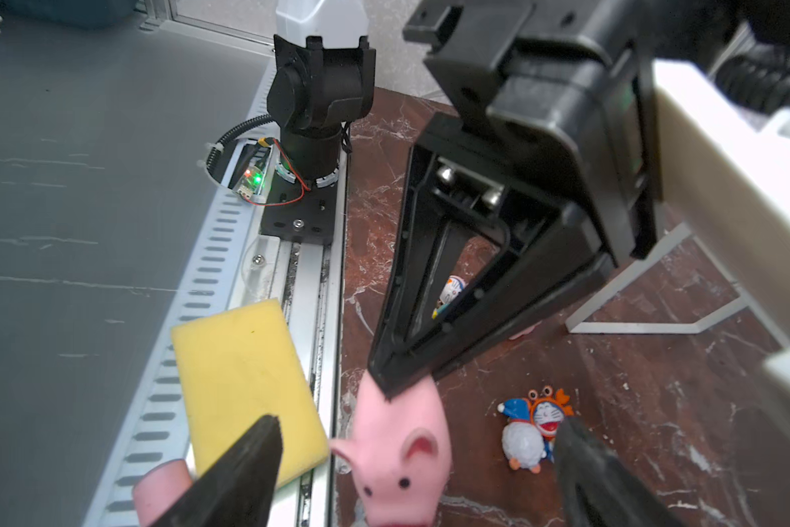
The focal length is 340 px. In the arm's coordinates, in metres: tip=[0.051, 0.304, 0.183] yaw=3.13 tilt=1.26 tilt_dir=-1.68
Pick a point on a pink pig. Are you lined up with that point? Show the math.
Pink pig: pixel (396, 451)
Going straight down, the gripper lands at: (395, 447)
Offset right in the picture ≈ 0.001 m
Offset up in the picture ≈ 0.000 m
Picture right, in the arm's axes = (cos(yaw), sin(yaw)) = (cos(3.13), sin(3.13)) = (-1.000, 0.012)
Picture up, in the arm's axes = (-sin(yaw), cos(yaw)) = (-0.012, -1.000)
Move = offset right * picture right + offset up * picture up = 0.001 * (-1.000, 0.012) + 0.000 * (-0.012, -1.000) = (-0.001, 0.000) m
Target = tip + move = (0.051, 0.304) + (-0.001, 0.000) = (0.050, 0.304) m
Length of the move = sqrt((-0.001)^2 + 0.000^2) = 0.001 m
Lined up (within 0.02 m)? 0.001 < 0.02, so yes
